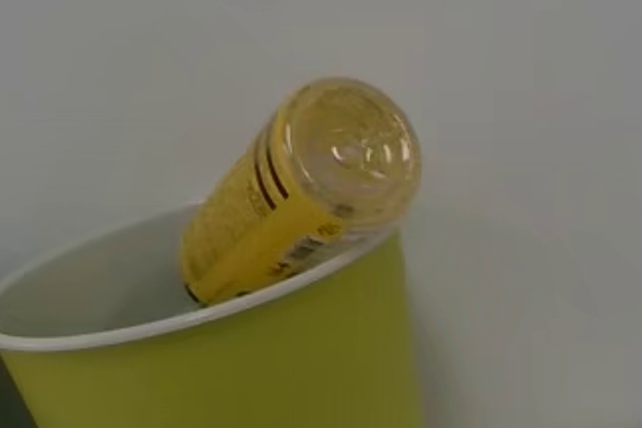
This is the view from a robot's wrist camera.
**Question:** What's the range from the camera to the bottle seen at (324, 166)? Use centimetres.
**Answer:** 29.2 centimetres

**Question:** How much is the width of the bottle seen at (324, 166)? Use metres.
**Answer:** 0.056 metres

